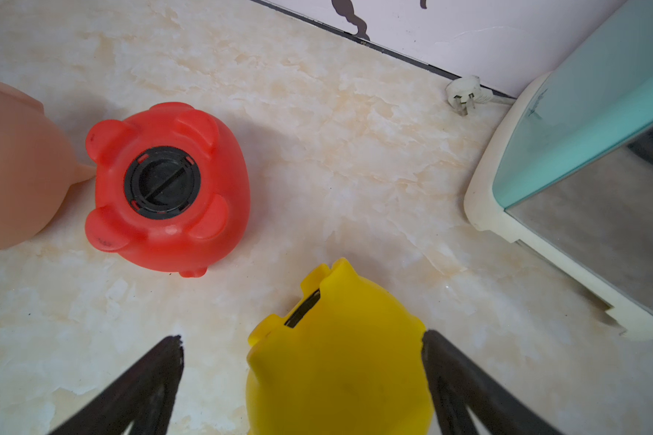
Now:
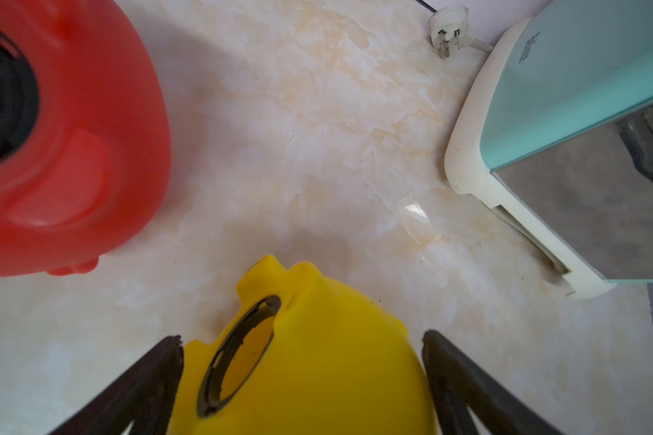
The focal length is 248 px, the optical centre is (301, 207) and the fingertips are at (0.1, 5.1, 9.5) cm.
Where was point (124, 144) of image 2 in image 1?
[232, 200]
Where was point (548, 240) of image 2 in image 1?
[577, 273]
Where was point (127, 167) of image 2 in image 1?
[233, 212]
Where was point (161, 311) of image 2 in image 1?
[238, 310]
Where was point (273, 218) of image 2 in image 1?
[315, 249]
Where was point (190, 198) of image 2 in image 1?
[258, 233]
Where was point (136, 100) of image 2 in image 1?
[237, 177]
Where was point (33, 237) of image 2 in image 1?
[191, 246]
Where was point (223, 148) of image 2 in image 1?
[280, 199]
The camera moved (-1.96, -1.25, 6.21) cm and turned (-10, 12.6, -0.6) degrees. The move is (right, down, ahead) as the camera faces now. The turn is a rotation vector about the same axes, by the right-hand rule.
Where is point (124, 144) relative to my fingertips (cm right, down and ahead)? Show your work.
Match in image 1: (232, 200)
Lens distortion: small
With the camera's turn undone = (232, 200) rotated by (10, -12.6, 0.6) degrees = (166, 152)
Shift in x = 166 - 124 = 42 px
Pixels from centre = 166 - 301 = -135 px
Depth = (focal length * move right - pixels from centre * move ahead) / shift = (248 * (-1.96) - (-135) * 6.21) / 42 = (-486.08 - (-838.35)) / 42 = 352.27 / 42 = 8.4 cm
Right of the camera = (x - centre x) * depth / focal length = (124 - 301) * 8.4 / 248 = -6.0 cm
Down from the camera = (y - centre y) * depth / focal length = (144 - 207) * 8.4 / 248 = -2.1 cm
Offset = (right, down, depth) - fingertips = (-6.0, -2.1, 8.4) - (0.1, 5.1, 9.5) = (-6.1, -7.2, -1.1) cm
Between the fingers? no
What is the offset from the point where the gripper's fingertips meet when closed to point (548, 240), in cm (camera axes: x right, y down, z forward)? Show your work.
Match in image 1: (577, 273)
Lens distortion: small
With the camera's turn undone = (577, 273) rotated by (10, -12.6, 0.6) degrees = (472, 223)
Shift in x = 472 - 548 = -76 px
Pixels from centre = 472 - 301 = 171 px
Depth = (focal length * move right - pixels from centre * move ahead) / shift = (248 * (-1.96) - 171 * 6.21) / (-76) = (-486.08 - 1061.91) / (-76) = -1547.99 / (-76) = 20.4 cm
Right of the camera = (x - centre x) * depth / focal length = (548 - 301) * 20.4 / 248 = 20.3 cm
Down from the camera = (y - centre y) * depth / focal length = (240 - 207) * 20.4 / 248 = 2.7 cm
Offset = (right, down, depth) - fingertips = (20.3, 2.7, 20.4) - (0.1, 5.1, 9.5) = (20.2, -2.4, 10.9) cm
Between the fingers? no
